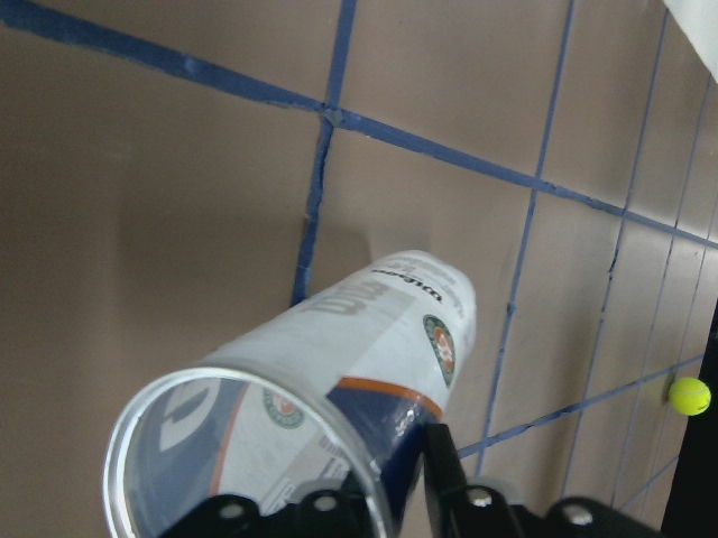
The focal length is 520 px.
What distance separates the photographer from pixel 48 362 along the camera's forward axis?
0.214 metres

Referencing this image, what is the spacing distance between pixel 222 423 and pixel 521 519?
11.8 cm

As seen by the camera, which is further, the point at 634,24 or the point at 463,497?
the point at 634,24

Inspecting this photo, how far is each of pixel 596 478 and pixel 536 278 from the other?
1.519 feet

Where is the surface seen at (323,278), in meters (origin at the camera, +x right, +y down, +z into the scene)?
(-0.024, 0.006, 0.313)

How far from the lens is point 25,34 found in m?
0.185

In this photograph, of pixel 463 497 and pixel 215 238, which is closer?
pixel 463 497

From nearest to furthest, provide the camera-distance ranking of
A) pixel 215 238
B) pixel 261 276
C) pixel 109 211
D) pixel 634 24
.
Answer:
pixel 109 211 < pixel 215 238 < pixel 261 276 < pixel 634 24

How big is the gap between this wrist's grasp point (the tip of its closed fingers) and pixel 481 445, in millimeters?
376

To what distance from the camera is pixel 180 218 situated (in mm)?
241

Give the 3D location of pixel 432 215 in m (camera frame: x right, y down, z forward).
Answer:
(0.049, -0.038, 0.374)

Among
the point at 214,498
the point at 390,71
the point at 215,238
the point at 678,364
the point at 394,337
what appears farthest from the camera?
the point at 678,364

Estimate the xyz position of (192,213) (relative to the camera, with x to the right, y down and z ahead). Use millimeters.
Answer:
(-81, -26, 245)

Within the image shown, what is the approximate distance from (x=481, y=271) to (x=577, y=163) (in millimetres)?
180

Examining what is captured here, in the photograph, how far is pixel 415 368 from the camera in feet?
0.586

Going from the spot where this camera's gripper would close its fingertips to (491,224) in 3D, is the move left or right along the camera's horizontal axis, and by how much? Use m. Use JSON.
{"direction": "right", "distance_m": 0.095}

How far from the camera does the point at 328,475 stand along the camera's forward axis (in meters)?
0.185

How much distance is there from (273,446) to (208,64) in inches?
6.63

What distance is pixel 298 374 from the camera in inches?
5.90

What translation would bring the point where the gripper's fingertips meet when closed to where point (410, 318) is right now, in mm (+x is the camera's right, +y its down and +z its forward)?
(6, -39, 40)

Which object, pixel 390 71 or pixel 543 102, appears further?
pixel 543 102

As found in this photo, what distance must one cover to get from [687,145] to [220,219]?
777mm

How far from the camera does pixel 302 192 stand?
288mm

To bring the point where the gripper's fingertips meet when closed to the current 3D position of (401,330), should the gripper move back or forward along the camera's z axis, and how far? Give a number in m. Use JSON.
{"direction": "forward", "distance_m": 0.031}

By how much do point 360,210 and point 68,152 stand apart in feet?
0.542

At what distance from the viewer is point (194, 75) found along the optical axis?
0.232 meters

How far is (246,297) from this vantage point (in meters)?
0.276
